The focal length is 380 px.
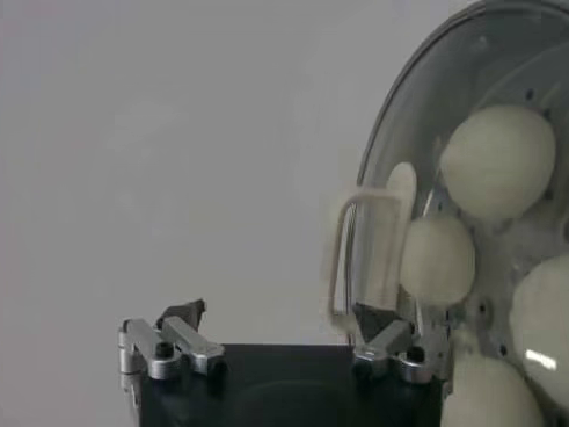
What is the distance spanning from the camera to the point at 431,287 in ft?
1.000

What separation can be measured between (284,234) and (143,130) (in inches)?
9.08

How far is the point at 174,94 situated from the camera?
47.9 centimetres

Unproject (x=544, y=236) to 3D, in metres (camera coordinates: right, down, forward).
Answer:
(0.159, 0.014, 0.241)

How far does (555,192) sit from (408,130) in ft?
0.378

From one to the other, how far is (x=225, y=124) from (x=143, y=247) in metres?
0.195

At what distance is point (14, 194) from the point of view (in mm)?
467

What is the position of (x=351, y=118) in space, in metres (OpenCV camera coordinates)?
(0.089, -0.126, 0.515)

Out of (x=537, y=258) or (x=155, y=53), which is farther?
(x=155, y=53)

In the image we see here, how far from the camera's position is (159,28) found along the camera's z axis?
46.7 cm

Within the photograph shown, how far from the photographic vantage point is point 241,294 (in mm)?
530

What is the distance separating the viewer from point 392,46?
20.17 inches

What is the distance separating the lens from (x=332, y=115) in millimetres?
512

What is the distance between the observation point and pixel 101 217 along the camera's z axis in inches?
19.01

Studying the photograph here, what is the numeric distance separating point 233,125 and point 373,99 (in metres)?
0.191

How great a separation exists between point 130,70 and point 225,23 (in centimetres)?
13.3

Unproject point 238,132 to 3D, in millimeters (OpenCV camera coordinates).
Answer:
(-61, -105, 496)

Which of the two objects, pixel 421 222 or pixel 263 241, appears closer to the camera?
pixel 421 222

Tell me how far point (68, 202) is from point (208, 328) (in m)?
0.251

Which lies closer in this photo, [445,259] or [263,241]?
[445,259]

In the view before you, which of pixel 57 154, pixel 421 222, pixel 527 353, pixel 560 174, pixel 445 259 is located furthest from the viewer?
pixel 57 154

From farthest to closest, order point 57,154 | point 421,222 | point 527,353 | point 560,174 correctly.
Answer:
point 57,154, point 421,222, point 560,174, point 527,353

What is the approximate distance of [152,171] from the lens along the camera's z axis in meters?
0.486
